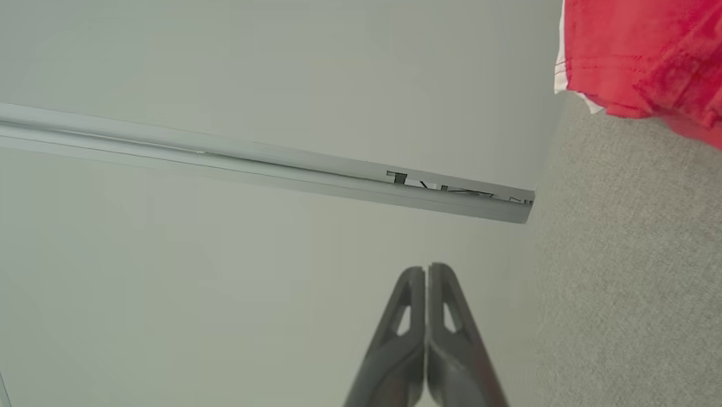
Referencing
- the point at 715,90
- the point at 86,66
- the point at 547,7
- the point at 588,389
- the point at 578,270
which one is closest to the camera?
the point at 715,90

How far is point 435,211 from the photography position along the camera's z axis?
2.481 ft

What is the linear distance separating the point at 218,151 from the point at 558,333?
0.63 meters

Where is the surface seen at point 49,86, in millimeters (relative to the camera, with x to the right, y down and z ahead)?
(-488, -183, 745)

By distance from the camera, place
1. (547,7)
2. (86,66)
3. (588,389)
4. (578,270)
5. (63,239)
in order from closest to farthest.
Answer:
(588,389) → (578,270) → (547,7) → (86,66) → (63,239)

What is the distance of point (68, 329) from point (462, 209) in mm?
824

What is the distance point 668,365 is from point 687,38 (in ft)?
0.46

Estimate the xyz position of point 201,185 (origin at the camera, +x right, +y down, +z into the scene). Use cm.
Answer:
(-27.4, -2.9, 78.5)

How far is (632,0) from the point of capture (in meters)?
0.17

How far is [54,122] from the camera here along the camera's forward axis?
760 mm

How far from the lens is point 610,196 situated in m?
0.26

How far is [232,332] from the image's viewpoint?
881 millimetres

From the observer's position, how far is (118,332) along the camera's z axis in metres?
0.90

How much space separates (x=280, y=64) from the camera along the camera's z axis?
705 mm

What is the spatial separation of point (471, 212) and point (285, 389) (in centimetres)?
55.1

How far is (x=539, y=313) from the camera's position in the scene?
340 millimetres

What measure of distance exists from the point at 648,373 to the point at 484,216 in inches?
22.56

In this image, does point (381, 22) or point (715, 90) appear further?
point (381, 22)

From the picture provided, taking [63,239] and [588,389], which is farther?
[63,239]

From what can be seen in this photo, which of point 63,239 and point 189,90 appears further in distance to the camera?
point 63,239

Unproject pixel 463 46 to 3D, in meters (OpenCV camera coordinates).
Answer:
(0.157, -0.242, 0.661)

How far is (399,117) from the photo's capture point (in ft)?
2.33

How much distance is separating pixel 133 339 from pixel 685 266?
98.1 cm
